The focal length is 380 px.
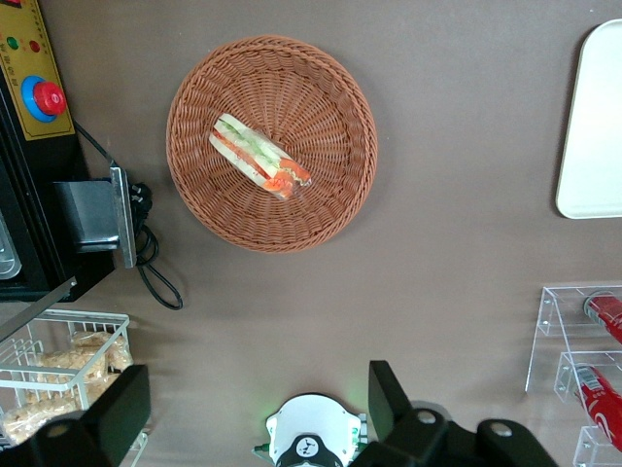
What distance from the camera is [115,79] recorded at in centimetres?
55.0

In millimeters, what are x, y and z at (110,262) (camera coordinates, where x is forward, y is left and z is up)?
(647, 351, -41)

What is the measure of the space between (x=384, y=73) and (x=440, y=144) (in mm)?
131

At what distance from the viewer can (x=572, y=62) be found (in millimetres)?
505

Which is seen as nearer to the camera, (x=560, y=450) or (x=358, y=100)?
(x=358, y=100)

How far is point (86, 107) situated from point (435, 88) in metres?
0.516

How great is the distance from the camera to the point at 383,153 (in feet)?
1.849

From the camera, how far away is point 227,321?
0.690 meters

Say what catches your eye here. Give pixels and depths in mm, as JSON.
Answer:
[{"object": "round reddish-brown basket", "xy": [331, 195], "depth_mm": 571}, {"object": "cream tray", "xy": [596, 125], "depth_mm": 528}, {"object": "sandwich", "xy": [260, 155], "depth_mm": 464}]

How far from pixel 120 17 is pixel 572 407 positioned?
999 mm

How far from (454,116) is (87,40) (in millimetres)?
534

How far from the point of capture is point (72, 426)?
106 millimetres

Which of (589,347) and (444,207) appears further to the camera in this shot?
(589,347)

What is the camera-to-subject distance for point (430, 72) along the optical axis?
52.0 cm

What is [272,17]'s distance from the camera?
0.508 meters

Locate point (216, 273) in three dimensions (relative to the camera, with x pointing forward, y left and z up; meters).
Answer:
(0.656, 0.170, -0.062)

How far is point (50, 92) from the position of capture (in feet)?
1.659

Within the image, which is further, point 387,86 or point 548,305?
point 548,305
